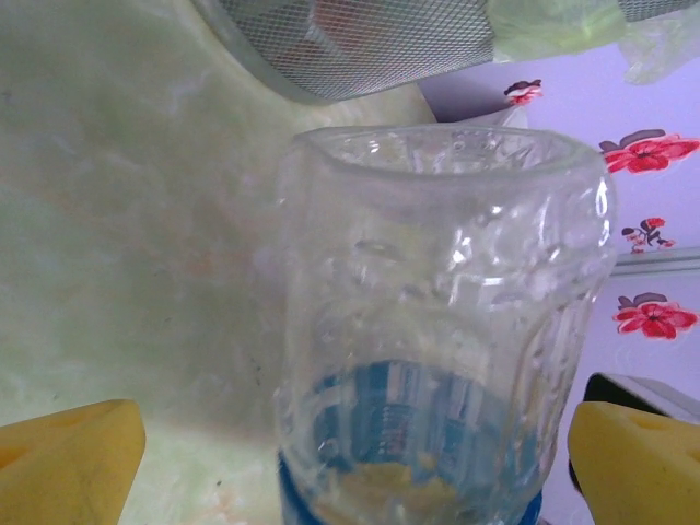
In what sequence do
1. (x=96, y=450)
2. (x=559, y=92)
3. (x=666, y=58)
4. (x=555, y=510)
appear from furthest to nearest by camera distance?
(x=555, y=510), (x=559, y=92), (x=666, y=58), (x=96, y=450)

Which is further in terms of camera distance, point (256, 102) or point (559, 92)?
point (559, 92)

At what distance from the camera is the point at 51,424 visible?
75 mm

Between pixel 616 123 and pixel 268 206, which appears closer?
pixel 268 206

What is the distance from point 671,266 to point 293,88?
0.772m

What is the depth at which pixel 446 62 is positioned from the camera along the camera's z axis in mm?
243

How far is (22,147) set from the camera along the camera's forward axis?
6.01 inches

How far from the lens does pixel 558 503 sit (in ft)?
2.277

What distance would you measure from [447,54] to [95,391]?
23.3cm

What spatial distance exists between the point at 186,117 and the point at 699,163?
2.167ft

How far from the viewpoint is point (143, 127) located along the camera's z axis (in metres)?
0.194

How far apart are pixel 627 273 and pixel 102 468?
899 millimetres

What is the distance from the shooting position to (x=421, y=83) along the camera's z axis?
1.735ft

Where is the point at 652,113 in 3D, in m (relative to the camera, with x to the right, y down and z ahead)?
(0.367, -0.180, 0.516)

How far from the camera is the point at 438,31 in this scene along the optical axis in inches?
8.42

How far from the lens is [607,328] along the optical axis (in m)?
0.771

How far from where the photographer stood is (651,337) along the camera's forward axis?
730 millimetres

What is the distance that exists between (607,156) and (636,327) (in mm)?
340

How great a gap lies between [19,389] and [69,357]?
0.059 ft

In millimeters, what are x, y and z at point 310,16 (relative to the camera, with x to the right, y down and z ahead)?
(-21, -127, 221)

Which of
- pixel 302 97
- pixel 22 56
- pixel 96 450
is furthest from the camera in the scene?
pixel 302 97

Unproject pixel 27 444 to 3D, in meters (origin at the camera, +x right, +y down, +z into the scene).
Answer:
(-0.052, 0.029, 0.068)
